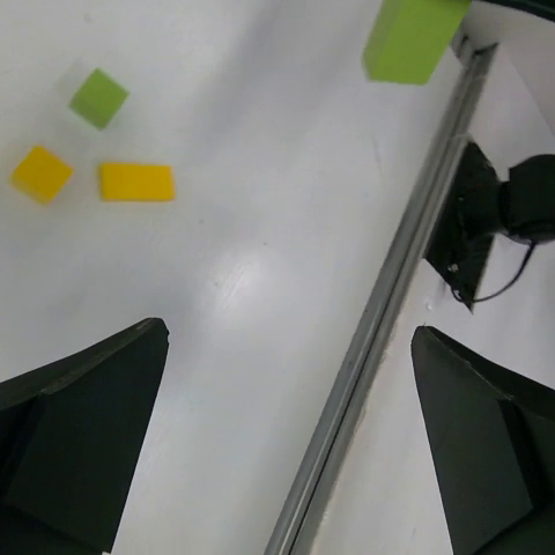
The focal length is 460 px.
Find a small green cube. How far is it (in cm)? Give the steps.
Pixel: (101, 97)
Edge pixels: (83, 119), (112, 81)
Span in the image = √((112 − 83)² + (119 − 81)²) = 48 px
True span ≈ 3.3 cm
Distance from the camera = focal length × true span ÷ span in the image = 460 × 3.3 ÷ 48 = 31.6 cm
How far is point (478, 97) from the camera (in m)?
0.621
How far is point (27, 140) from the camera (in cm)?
28.9
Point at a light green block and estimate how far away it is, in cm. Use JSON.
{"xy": [412, 35], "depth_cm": 15.6}
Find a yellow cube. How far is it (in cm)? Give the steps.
Pixel: (42, 174)
Edge pixels: (27, 193), (56, 156)
Span in the image = √((56 − 27)² + (193 − 156)²) = 47 px
True span ≈ 2.9 cm
Distance from the camera = focal length × true span ÷ span in the image = 460 × 2.9 ÷ 47 = 28.4 cm
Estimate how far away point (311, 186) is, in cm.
43.7
